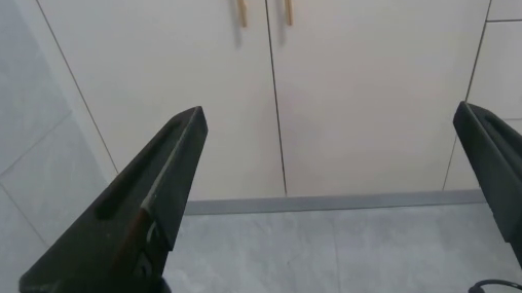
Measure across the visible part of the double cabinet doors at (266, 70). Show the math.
Real size ≈ 80.0 cm
Edge pixels: (71, 70), (472, 70)
Size in pixels = 472 − 71 = 401 px
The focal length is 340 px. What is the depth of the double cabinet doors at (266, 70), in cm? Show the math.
Distance = focal length × real size / size in pixels = 340 × 80.0 / 401 = 67.8 cm
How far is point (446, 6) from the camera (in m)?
0.606
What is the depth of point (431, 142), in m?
0.793
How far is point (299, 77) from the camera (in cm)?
67.9
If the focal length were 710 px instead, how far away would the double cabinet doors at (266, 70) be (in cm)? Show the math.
Distance = focal length × real size / size in pixels = 710 × 80.0 / 401 = 141.6 cm
